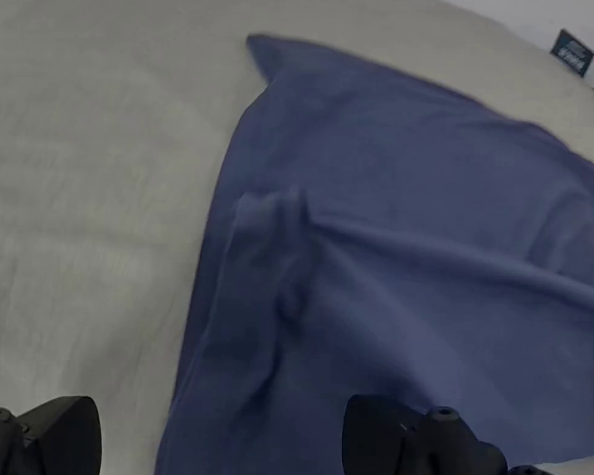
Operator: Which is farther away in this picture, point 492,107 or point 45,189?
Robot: point 492,107
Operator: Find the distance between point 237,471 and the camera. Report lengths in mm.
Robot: 114
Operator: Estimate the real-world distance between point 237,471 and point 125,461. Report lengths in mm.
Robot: 45
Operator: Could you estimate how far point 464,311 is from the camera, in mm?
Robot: 187
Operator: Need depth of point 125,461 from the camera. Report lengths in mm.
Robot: 104
